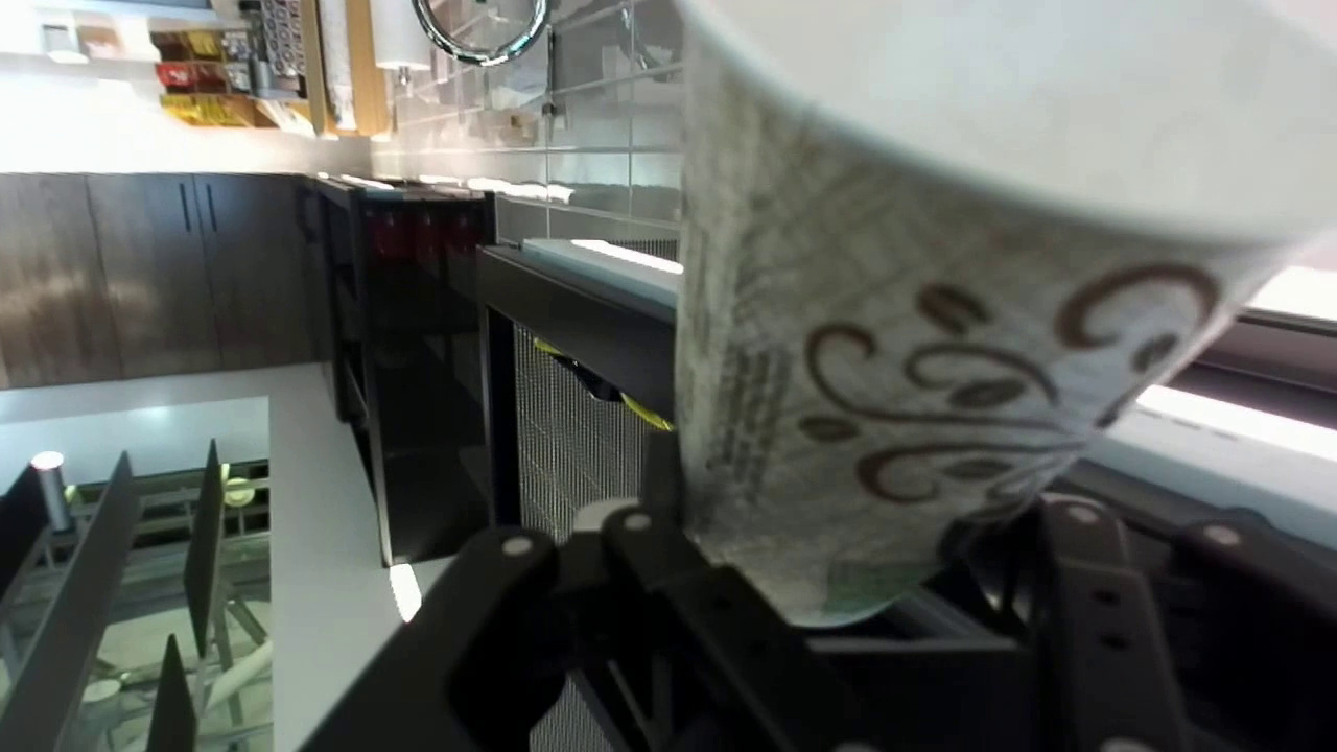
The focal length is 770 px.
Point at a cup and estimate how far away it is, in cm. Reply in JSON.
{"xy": [898, 355], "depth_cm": 8.3}
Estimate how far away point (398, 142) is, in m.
2.45
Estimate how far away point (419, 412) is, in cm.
185.1
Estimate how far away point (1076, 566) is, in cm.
10.1
